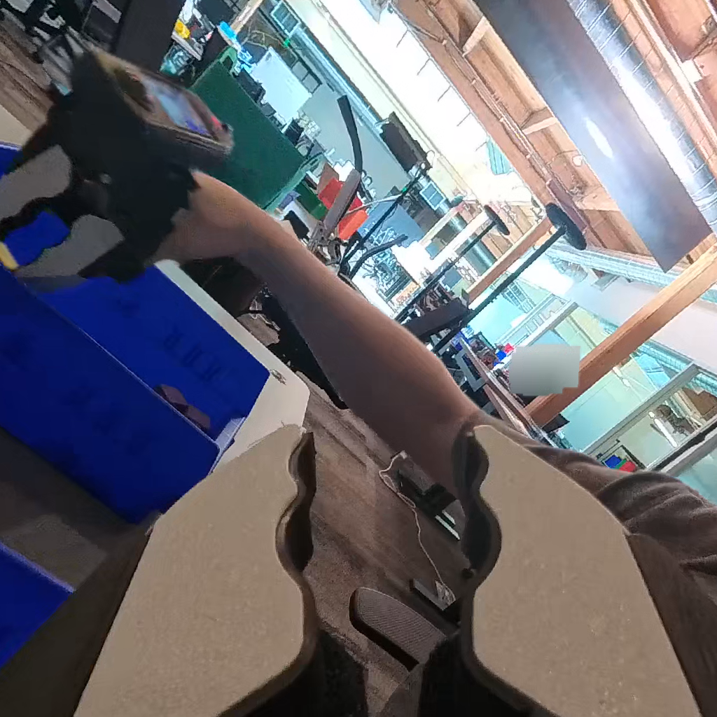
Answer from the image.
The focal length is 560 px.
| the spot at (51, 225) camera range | 22 in |
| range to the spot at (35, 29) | 197 in |
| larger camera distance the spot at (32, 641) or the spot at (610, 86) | The spot at (610, 86) |
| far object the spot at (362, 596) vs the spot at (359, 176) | The spot at (359, 176) |
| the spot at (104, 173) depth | 16 in |
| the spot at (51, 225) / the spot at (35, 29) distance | 212 in |
